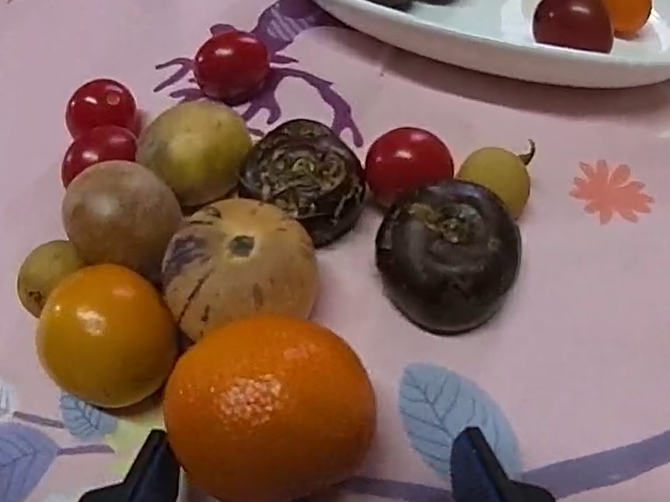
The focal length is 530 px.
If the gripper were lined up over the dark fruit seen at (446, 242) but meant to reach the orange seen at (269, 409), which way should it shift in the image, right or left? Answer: Left.
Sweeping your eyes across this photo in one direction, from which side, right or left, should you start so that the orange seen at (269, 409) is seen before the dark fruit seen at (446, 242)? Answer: Left.
